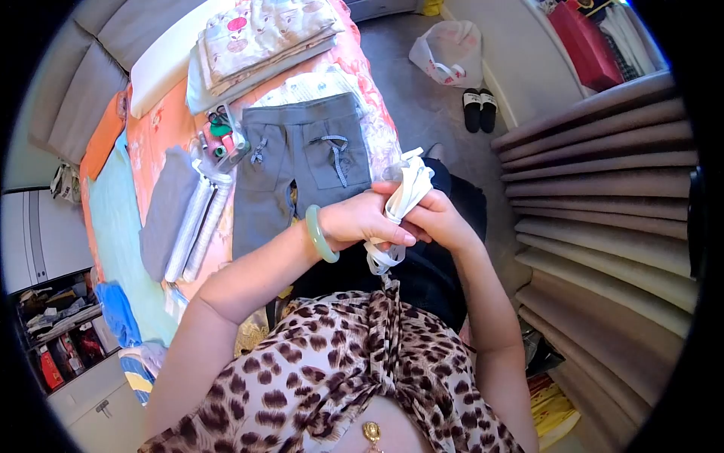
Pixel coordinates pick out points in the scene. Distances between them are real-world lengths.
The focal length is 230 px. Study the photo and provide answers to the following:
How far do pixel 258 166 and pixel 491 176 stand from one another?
1.034 meters

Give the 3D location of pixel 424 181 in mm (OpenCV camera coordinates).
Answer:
(86, -53, 268)

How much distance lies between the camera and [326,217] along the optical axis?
0.857ft

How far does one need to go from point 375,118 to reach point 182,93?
0.614 metres

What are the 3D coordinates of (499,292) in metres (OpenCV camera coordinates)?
(0.211, 0.097, 0.275)

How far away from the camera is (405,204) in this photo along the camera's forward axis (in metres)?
0.267

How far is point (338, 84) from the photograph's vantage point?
43.6 cm

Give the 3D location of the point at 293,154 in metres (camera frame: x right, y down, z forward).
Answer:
(-0.126, -0.150, 0.468)

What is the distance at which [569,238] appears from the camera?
598 millimetres

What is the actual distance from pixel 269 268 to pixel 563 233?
1003mm

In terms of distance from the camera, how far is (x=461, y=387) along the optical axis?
19.2 centimetres

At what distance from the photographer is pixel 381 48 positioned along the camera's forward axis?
922 mm

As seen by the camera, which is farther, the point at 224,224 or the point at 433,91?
the point at 433,91

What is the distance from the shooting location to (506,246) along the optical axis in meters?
0.996

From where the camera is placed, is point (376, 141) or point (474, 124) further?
point (474, 124)

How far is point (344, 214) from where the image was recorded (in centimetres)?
26.4

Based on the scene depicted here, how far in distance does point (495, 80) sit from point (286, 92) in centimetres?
108.6

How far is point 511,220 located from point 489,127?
480 mm

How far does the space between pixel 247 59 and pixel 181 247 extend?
18.82 inches

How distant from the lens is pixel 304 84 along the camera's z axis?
1.473 feet
